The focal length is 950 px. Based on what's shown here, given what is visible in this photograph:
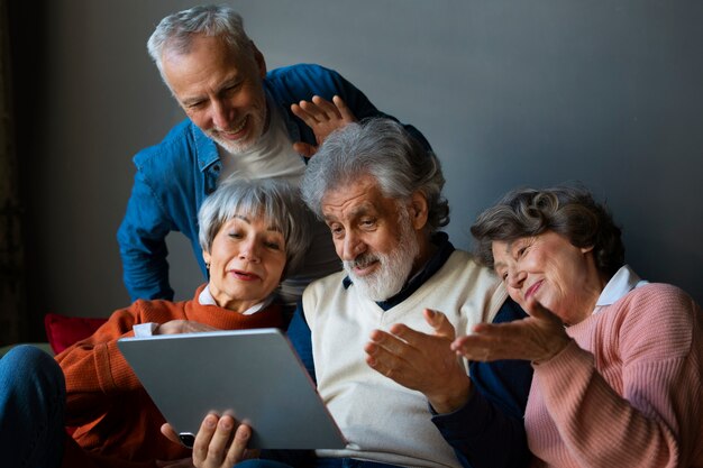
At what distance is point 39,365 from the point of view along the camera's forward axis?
2.04 m

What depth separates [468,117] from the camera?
2.98 meters

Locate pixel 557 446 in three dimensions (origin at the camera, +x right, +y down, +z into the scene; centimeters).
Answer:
(39, 40, 179)

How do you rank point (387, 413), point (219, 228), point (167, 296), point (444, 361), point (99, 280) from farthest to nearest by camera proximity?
1. point (99, 280)
2. point (167, 296)
3. point (219, 228)
4. point (387, 413)
5. point (444, 361)

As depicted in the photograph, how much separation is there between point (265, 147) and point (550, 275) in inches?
37.3

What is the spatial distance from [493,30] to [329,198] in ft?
3.31

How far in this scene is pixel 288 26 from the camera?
3289mm

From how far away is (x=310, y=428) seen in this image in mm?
1886

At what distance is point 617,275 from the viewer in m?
2.01

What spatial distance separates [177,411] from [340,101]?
0.93 m

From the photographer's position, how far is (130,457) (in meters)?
2.33

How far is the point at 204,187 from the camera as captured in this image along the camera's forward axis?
2.66 meters

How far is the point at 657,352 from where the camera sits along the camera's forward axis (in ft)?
5.52

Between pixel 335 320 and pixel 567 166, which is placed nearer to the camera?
pixel 335 320

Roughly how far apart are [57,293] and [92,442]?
5.21 feet

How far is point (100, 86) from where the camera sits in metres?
3.66

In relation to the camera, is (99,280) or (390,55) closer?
(390,55)

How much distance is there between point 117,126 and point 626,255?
1957mm

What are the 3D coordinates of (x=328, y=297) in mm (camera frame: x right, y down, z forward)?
(-56, 154, 2301)

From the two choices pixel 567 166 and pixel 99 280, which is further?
pixel 99 280

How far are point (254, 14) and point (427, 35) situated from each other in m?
0.68

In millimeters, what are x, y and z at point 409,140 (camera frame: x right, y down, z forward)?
(134, -217, 2217)

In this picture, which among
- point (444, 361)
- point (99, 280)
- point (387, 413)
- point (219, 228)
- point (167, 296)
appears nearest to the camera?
point (444, 361)
